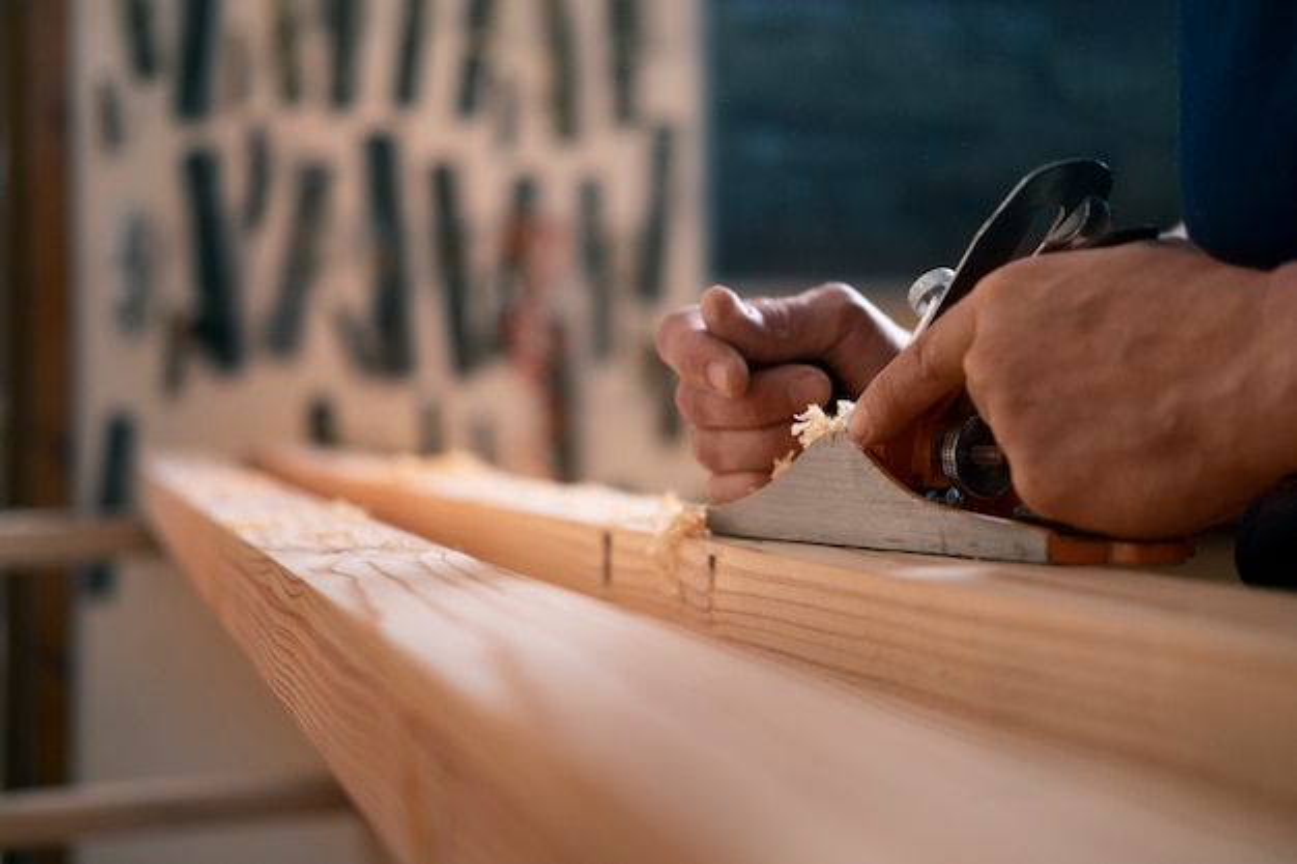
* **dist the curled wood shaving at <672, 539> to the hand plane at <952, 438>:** 102 millimeters
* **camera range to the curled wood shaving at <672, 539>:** 677 millimeters
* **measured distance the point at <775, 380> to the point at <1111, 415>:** 203 millimeters
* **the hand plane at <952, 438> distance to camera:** 640 millimeters
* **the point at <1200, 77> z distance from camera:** 602 millimeters
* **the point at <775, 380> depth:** 752 millimeters
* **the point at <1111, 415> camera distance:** 567 millimeters
